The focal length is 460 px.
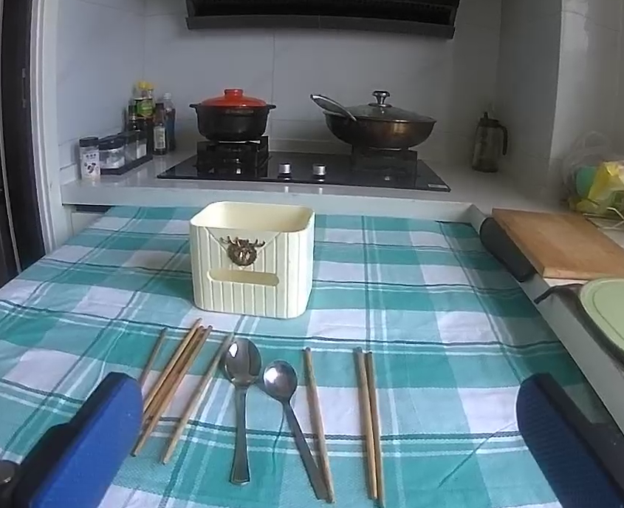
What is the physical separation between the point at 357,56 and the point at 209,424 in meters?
1.342

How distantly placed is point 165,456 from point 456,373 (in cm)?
33.6

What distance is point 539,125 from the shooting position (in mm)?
1088

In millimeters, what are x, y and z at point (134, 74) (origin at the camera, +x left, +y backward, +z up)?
(623, -1411, 619)

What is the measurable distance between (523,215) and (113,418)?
901 mm

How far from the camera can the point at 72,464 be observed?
7.3 cm

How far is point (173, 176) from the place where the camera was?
3.695ft

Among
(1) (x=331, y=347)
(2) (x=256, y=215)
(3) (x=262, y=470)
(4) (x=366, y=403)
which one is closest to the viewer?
(3) (x=262, y=470)

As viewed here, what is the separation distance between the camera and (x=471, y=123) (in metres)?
1.480

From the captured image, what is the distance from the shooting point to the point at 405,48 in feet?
4.639

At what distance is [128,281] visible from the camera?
2.294 ft

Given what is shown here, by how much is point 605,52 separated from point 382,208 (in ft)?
2.422

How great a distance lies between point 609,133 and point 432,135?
0.653 meters

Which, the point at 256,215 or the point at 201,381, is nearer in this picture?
the point at 201,381

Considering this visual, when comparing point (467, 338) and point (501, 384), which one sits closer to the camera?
point (501, 384)

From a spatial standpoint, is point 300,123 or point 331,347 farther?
point 300,123

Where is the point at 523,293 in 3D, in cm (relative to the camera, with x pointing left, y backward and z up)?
(-35.2, -69.9, -6.9)

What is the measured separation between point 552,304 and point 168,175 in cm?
95.3

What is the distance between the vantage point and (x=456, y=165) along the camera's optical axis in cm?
147.6

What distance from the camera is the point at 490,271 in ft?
2.581

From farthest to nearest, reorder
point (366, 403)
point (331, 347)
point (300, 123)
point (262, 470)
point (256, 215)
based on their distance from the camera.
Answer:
point (300, 123) → point (256, 215) → point (331, 347) → point (366, 403) → point (262, 470)

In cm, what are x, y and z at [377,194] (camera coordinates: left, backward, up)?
(-15.4, -105.1, 14.0)

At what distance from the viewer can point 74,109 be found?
3.511ft
